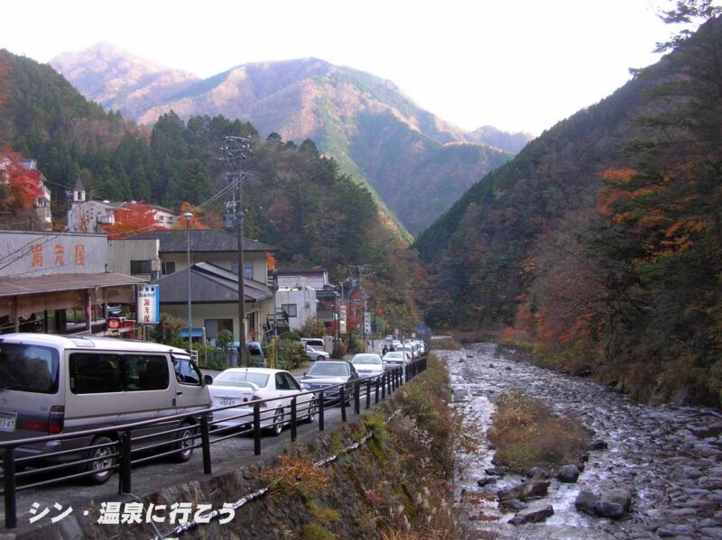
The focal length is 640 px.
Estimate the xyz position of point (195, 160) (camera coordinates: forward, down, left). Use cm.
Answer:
(7712, -1331, 2002)

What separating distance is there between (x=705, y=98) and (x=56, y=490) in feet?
87.8

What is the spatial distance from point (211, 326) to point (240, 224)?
12651 millimetres

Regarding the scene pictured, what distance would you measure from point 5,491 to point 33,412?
3026 millimetres

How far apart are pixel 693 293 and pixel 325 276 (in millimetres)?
52490

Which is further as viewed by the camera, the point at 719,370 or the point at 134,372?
the point at 719,370

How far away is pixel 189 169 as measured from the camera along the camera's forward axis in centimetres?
7606

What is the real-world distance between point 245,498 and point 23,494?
7.42ft

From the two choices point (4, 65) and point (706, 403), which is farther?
point (4, 65)

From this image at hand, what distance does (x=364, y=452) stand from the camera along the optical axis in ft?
40.4

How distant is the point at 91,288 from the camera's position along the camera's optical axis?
20031mm

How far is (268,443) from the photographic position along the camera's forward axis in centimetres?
1052

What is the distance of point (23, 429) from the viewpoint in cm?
764

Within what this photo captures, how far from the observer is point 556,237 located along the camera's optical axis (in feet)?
221

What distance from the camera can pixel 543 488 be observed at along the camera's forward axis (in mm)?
16609

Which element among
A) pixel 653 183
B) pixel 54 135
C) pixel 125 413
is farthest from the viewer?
pixel 54 135

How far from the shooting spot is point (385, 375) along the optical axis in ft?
64.5

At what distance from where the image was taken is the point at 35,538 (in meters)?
4.79

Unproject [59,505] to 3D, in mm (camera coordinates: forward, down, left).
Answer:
(5457, 2015, 2582)

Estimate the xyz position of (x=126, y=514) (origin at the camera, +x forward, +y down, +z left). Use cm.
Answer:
(567, 217, 208)

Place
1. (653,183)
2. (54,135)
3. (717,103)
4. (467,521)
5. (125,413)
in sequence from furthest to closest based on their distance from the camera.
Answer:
(54,135)
(653,183)
(717,103)
(467,521)
(125,413)

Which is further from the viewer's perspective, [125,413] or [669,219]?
[669,219]

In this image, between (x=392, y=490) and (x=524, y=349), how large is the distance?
65.1 meters
